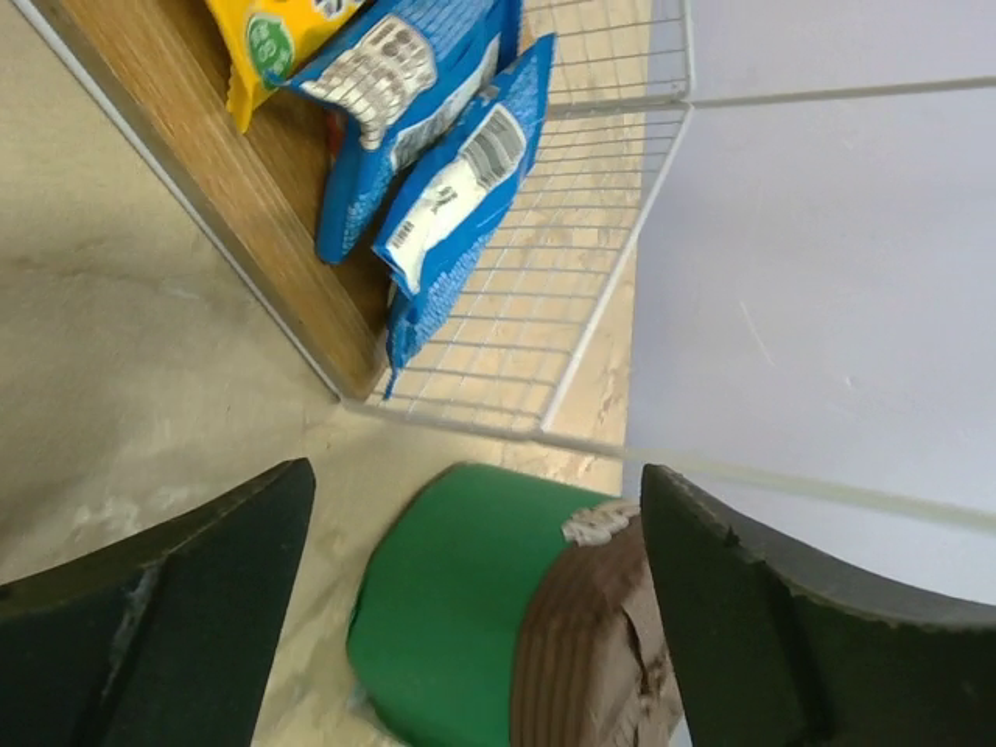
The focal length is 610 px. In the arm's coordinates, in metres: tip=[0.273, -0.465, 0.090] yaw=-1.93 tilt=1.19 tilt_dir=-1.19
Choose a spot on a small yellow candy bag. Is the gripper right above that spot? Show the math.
Small yellow candy bag: at (271, 35)
Spot straight below the gripper: (246, 435)
Gap right in the image ~ -0.016 m, after correcting for the viewing angle (in raw pixels, the point is right of the landing spot)
Gap up in the image ~ 0.104 m
Image right, in the arm's axes = (cos(yaw), sin(yaw)) = (cos(-1.93), sin(-1.93)) = (-0.352, -0.936)
Image up, in the arm's axes = (-sin(yaw), cos(yaw)) = (0.936, -0.352)
Move = gap right * image right + gap up * image up = -0.016 * (-0.352, -0.936) + 0.104 * (0.936, -0.352) = (0.103, -0.022) m
Target = tip + move = (0.273, -0.465) + (0.103, -0.022) = (0.376, -0.487) m
Distance to move = sqrt(0.103**2 + (-0.022)**2) = 0.105 m
Lined up (within 0.02 m)? 0.105 >= 0.02, so no
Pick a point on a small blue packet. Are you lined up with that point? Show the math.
Small blue packet: at (455, 198)
Spot straight below the gripper: (246, 435)
Gap right in the image ~ 0.045 m
Gap up in the image ~ 0.073 m
Image right, in the arm's axes = (cos(yaw), sin(yaw)) = (cos(-1.93), sin(-1.93)) = (-0.352, -0.936)
Image up, in the arm's axes = (-sin(yaw), cos(yaw)) = (0.936, -0.352)
Move = gap right * image right + gap up * image up = 0.045 * (-0.352, -0.936) + 0.073 * (0.936, -0.352) = (0.052, -0.068) m
Target = tip + move = (0.273, -0.465) + (0.052, -0.068) = (0.325, -0.533) m
Distance to move = sqrt(0.052**2 + (-0.068)**2) = 0.086 m
Lined up (within 0.02 m)? 0.086 >= 0.02, so no
